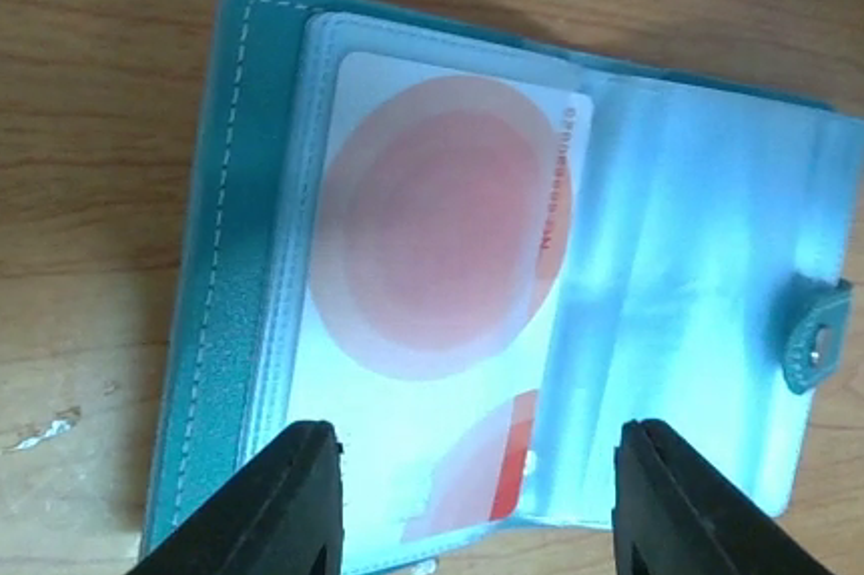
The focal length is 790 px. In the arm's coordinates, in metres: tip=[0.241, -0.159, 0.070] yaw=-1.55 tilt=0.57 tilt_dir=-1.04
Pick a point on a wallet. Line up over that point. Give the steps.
Wallet: at (478, 249)
Going straight down, the gripper lands at: (362, 364)
Gap right in the image ≈ 0.023 m
Gap up in the image ≈ 0.017 m
Image right, in the arm's axes = (cos(yaw), sin(yaw)) = (cos(-1.55), sin(-1.55)) = (0.021, -1.000)
Image up, in the arm's axes = (-sin(yaw), cos(yaw)) = (1.000, 0.021)
Move = gap right × image right + gap up × image up = 0.023 × (0.021, -1.000) + 0.017 × (1.000, 0.021) = (0.017, -0.023) m
Target = tip + move = (0.241, -0.159) + (0.017, -0.023) = (0.258, -0.182) m
Length of the move = √(0.017² + (-0.023)²) = 0.029 m
Lined up before the move (within 0.02 m)? 0.029 ≥ 0.02, so no
